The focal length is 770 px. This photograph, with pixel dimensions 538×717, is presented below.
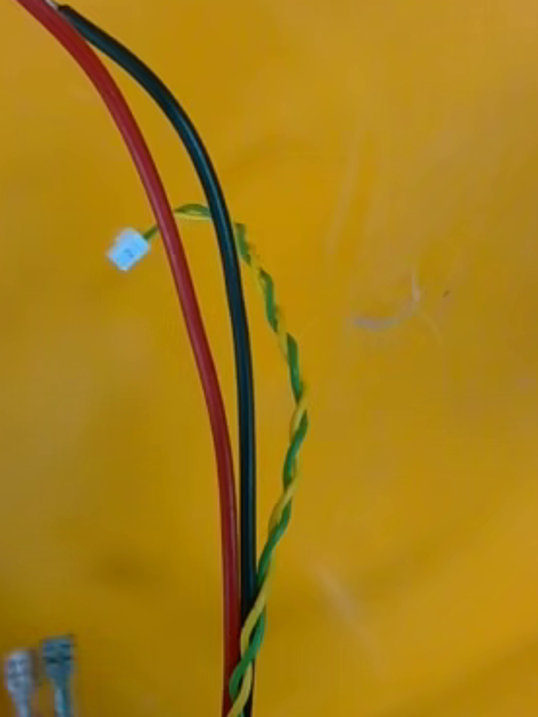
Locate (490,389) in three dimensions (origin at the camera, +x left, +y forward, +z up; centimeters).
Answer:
(-4.6, 16.2, -0.7)

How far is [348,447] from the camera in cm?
16.6

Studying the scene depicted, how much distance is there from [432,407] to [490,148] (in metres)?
0.054

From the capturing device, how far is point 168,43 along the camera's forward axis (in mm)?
128

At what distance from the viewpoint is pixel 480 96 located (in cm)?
13.5

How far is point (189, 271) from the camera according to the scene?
0.143 metres

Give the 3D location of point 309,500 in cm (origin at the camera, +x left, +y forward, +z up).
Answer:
(-0.9, 17.2, -3.2)

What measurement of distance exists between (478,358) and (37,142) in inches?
3.73

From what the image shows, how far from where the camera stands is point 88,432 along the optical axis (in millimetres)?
161

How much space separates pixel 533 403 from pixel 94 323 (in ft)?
0.304

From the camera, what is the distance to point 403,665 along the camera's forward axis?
199mm

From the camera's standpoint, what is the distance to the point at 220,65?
0.130m

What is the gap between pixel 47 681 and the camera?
19.4 centimetres

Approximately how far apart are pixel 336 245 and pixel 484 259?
29mm

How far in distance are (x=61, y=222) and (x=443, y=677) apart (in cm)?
15.1

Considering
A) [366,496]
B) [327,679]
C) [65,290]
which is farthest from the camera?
[327,679]

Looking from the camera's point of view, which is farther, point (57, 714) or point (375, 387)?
point (57, 714)

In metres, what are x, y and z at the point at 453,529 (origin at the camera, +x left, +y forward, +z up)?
(-0.043, 0.179, -0.040)

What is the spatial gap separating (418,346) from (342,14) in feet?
0.210

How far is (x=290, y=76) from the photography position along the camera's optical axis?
0.432 feet

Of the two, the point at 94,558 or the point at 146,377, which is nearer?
the point at 146,377

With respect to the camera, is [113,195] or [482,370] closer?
[113,195]

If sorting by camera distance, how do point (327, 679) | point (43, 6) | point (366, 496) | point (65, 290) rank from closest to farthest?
point (43, 6)
point (65, 290)
point (366, 496)
point (327, 679)
